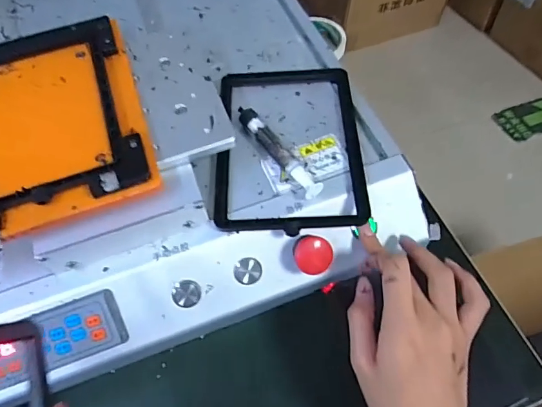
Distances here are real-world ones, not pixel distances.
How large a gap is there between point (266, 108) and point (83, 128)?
15.7 centimetres

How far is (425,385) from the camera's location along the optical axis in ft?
0.90

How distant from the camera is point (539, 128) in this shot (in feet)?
4.91

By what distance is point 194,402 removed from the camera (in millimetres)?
396

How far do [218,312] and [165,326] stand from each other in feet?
0.14

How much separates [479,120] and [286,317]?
4.452 feet

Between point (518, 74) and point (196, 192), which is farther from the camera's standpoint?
point (518, 74)

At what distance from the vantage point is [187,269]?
327 millimetres

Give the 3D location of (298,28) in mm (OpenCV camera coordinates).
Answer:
(28, -187, 448)

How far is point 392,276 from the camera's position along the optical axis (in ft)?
0.95

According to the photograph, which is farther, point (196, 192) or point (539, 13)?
point (539, 13)

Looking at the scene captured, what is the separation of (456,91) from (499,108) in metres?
0.16

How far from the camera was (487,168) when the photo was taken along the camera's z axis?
1.41 metres

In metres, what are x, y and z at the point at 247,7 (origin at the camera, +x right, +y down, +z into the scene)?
(-0.026, -0.219, 0.468)

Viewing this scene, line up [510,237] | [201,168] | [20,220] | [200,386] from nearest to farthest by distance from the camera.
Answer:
[20,220]
[201,168]
[200,386]
[510,237]

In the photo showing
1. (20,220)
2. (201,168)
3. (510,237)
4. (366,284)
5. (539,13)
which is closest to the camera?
(20,220)

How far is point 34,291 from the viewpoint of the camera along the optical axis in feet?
1.02

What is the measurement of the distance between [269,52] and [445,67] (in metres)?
1.41

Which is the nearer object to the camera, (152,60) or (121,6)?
(152,60)

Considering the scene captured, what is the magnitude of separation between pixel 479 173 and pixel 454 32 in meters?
0.57

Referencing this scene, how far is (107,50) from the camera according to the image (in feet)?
1.17

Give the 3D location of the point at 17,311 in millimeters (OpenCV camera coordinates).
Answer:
(-180, 77, 305)

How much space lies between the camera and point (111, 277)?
31.5 centimetres
